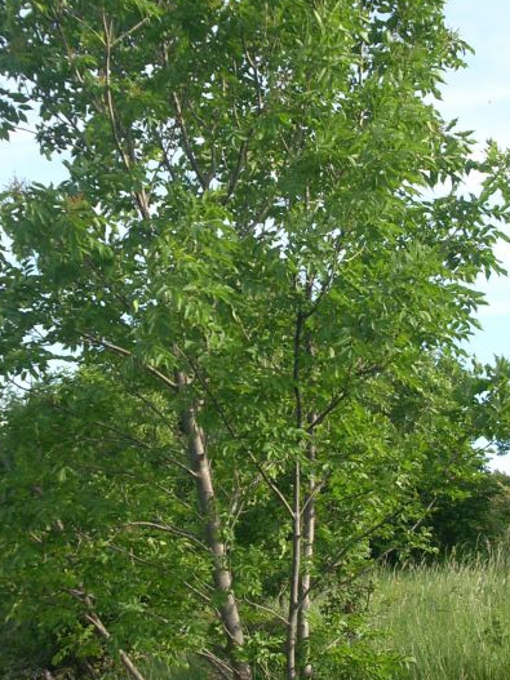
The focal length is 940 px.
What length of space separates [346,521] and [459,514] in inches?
603

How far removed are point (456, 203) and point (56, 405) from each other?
2.98m

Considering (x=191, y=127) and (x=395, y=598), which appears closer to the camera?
(x=191, y=127)

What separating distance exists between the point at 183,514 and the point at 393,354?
1939mm

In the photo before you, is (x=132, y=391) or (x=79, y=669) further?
(x=79, y=669)

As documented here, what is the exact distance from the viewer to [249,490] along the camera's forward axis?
662 cm

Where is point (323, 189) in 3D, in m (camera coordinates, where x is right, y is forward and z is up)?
(0.43, 5.89, 0.95)

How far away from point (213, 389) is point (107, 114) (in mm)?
2033

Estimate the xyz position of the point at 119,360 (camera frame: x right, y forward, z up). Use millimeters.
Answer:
(-910, 6265, -140)

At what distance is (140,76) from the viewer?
649cm

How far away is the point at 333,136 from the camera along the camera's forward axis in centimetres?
555

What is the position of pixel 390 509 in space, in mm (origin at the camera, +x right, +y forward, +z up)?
(889, 6139, -1111)

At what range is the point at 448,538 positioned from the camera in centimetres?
2150

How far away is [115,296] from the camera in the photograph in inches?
233

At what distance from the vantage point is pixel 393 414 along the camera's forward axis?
6736mm

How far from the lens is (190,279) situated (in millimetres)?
4880

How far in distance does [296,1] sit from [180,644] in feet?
13.7

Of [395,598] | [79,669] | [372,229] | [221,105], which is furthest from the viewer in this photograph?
[79,669]

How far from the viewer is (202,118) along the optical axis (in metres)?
6.63

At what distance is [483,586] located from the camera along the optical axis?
1002 centimetres

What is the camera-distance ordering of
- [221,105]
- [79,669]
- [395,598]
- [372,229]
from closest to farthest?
[372,229] → [221,105] → [395,598] → [79,669]

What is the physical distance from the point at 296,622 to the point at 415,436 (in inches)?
57.3
